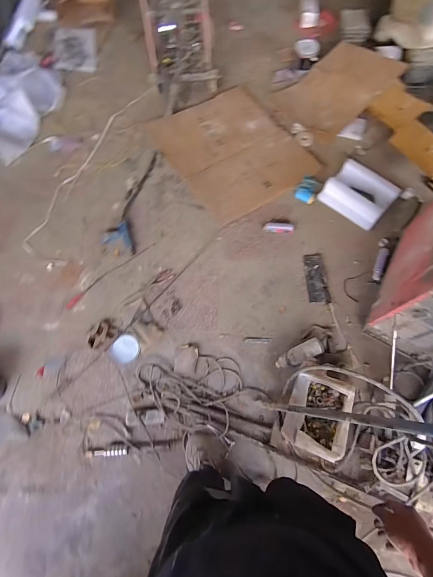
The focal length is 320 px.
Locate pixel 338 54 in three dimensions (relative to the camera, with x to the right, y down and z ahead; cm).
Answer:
(75.8, -145.2, 196.3)

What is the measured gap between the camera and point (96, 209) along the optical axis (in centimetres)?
185.2

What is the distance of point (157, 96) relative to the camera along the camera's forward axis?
6.885 ft

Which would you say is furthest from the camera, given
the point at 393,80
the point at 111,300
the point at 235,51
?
the point at 235,51

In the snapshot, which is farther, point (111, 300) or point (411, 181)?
point (411, 181)

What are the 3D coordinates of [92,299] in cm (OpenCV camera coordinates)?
(-64.3, 5.8, 164.4)

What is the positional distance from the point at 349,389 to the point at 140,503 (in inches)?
39.07

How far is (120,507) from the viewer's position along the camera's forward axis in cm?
131.9

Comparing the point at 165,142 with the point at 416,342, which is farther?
the point at 165,142

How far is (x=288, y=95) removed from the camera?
83.31 inches

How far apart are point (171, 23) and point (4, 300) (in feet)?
6.523

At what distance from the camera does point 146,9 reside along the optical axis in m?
1.904

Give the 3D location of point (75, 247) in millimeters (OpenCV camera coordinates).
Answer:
(-783, -229, 1753)

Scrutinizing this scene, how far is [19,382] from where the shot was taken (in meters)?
1.511

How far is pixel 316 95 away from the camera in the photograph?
80.15 inches

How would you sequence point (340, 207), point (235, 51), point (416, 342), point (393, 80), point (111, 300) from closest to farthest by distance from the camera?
point (416, 342) < point (111, 300) < point (340, 207) < point (393, 80) < point (235, 51)

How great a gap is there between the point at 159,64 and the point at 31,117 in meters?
0.890

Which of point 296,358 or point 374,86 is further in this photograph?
point 374,86

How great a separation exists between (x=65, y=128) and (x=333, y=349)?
2.210 metres

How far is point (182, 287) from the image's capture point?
5.484ft

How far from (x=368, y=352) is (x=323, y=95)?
63.44 inches

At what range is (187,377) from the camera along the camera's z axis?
1.495 m

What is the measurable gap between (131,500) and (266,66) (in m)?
2.831
